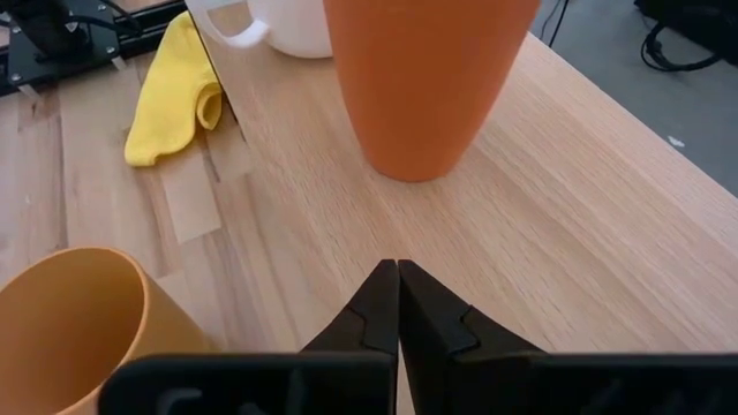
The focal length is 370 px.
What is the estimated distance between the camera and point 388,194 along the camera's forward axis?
0.183 meters

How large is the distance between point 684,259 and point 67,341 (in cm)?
32.2

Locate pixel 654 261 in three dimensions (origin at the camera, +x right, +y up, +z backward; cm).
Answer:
(12.2, -2.2, -15.7)

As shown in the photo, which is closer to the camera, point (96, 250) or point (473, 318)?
point (473, 318)

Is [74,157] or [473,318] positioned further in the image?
[74,157]

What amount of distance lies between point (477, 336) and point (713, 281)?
14.9 centimetres

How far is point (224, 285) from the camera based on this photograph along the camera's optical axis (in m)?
0.320

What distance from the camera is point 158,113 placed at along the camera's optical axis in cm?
40.2

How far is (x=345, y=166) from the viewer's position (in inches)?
7.61

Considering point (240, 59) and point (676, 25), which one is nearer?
point (240, 59)

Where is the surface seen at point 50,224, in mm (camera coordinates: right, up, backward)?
(-303, -14, -357)

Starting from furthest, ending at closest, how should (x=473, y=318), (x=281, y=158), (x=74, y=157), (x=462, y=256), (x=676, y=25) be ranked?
(x=676, y=25) > (x=74, y=157) > (x=281, y=158) > (x=462, y=256) > (x=473, y=318)

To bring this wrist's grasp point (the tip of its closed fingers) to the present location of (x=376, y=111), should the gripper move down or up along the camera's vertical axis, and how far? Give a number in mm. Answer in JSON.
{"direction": "up", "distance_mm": 58}

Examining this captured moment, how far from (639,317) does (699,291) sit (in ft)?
0.094

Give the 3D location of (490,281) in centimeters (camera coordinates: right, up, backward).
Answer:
(5.2, -3.0, -15.7)

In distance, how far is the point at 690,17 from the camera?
1.698 m

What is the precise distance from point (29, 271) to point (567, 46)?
7.006 ft

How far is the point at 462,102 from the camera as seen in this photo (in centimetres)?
14.0

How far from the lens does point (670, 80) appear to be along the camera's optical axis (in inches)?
64.40

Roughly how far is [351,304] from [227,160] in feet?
1.161

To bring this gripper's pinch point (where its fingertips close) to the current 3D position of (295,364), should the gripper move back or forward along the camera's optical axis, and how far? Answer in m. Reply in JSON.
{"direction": "back", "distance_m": 0.074}

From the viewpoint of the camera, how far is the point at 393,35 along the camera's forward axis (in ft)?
0.390

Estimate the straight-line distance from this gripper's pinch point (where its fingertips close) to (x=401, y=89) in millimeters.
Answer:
68

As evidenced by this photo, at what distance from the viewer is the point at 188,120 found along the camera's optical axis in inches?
15.66

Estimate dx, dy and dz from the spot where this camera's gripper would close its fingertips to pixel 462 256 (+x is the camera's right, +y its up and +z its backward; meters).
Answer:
(0.032, -0.002, -0.054)

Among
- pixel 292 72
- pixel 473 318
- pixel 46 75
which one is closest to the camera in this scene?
pixel 473 318

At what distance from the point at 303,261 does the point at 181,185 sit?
26.7 cm
